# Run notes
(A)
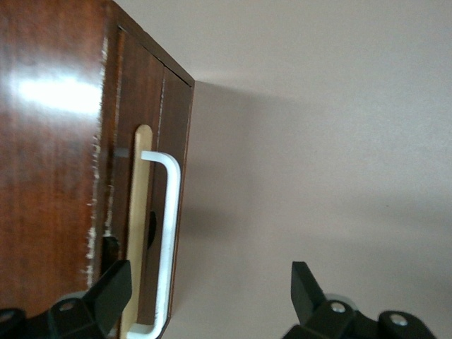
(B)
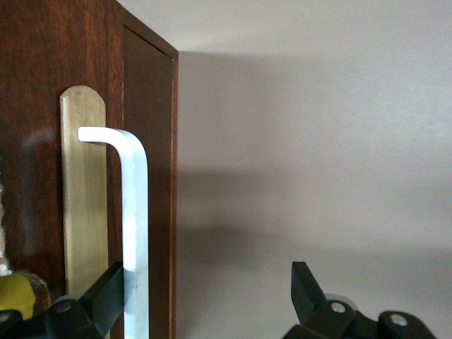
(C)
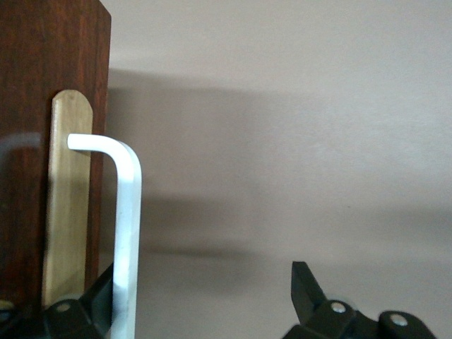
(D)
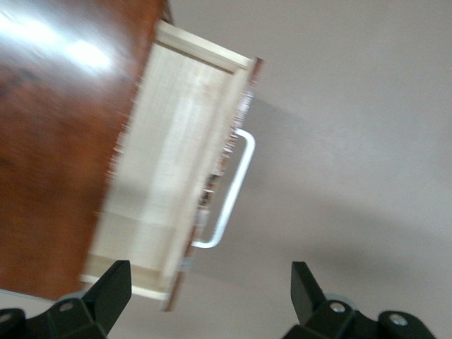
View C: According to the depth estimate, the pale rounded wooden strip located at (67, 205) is 0.135 m from the camera.
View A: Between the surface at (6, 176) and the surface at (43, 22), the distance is 0.099 m.
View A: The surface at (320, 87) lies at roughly 0.343 m from the camera.
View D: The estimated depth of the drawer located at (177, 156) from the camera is 0.378 m.
